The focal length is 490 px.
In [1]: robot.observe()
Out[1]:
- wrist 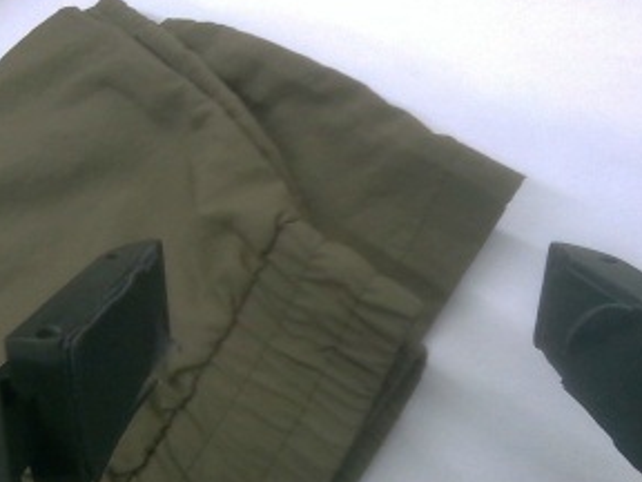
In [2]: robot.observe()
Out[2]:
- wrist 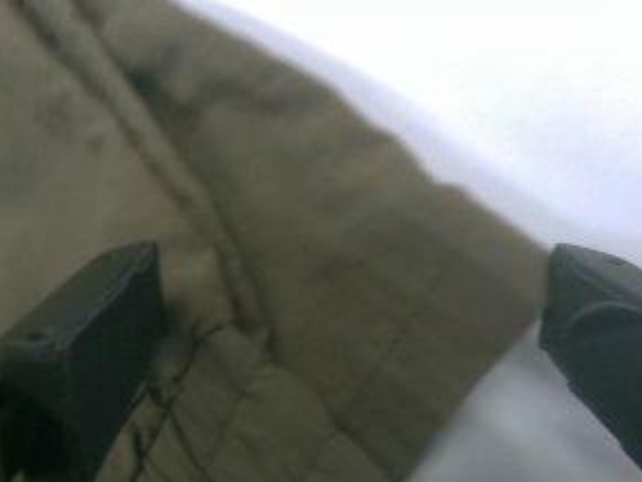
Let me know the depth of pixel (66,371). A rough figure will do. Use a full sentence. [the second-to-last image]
In camera coordinates, pixel (66,371) has a depth of 0.06 m.
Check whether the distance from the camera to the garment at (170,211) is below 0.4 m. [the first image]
yes
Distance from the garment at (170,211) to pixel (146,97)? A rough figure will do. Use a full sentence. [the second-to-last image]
The direct distance between pixel (146,97) and the garment at (170,211) works out to 0.05 m.
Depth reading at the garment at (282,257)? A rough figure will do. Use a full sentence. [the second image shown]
The camera is separated from the garment at (282,257) by 0.10 m.
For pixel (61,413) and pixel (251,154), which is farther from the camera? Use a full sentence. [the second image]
Depth comparison of pixel (61,413) and pixel (251,154): the farther is pixel (251,154).
